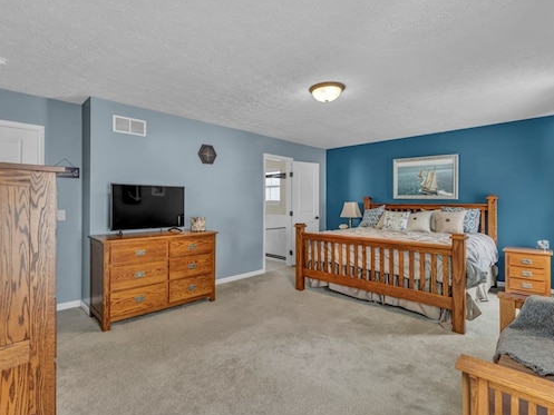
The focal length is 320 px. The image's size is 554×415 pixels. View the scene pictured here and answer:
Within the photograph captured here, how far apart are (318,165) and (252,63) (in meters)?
3.93

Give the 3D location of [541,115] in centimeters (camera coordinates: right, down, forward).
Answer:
(329, -115, 399)

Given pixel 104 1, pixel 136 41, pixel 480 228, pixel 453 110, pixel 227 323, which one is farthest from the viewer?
pixel 480 228

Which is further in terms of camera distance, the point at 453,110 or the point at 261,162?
the point at 261,162

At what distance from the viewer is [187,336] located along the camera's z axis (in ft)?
9.10

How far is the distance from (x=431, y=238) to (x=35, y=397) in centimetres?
397

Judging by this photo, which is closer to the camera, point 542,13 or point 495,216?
point 542,13

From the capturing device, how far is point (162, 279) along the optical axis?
3321 mm

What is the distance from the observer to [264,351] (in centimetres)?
250

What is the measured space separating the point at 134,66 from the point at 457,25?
235 cm

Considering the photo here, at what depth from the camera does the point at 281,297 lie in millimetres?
3889

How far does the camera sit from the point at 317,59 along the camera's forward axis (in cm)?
246

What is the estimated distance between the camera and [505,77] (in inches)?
110

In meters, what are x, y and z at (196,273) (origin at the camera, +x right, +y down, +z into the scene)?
(-0.92, 0.75, 3.61)

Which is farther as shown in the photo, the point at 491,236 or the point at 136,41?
the point at 491,236

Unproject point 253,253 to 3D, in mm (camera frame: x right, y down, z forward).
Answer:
(-369, 722, 4974)

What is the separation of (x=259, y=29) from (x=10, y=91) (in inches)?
109

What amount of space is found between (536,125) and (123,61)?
482 centimetres

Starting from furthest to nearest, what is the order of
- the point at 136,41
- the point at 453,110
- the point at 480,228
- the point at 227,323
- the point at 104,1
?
1. the point at 480,228
2. the point at 453,110
3. the point at 227,323
4. the point at 136,41
5. the point at 104,1

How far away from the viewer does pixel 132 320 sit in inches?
124

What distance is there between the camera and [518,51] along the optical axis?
7.67ft

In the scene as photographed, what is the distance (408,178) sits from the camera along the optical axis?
17.4 feet

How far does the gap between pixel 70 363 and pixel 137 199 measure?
1701 millimetres
